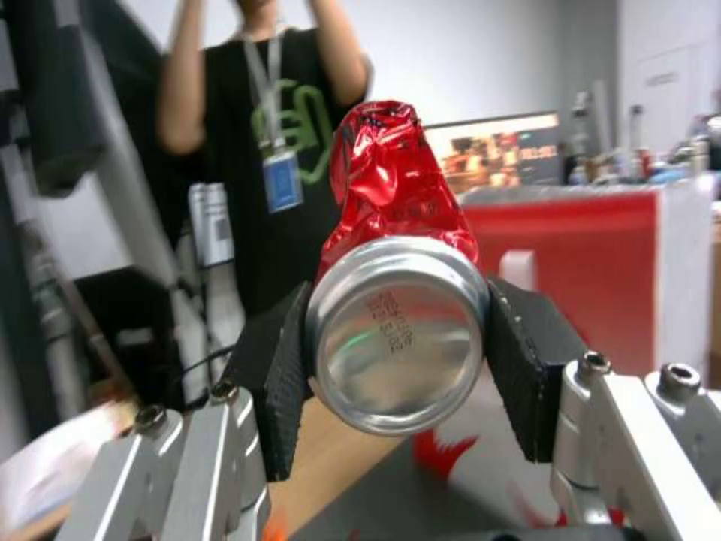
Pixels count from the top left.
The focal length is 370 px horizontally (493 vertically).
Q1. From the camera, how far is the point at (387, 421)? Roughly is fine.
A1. 11 centimeters.

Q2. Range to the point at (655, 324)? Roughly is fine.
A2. 26 centimeters.

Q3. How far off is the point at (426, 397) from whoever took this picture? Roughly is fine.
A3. 11 centimeters.

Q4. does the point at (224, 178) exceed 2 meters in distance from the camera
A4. No.

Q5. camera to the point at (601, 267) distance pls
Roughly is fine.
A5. 27 centimeters.

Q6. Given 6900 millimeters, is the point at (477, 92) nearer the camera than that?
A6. Yes.

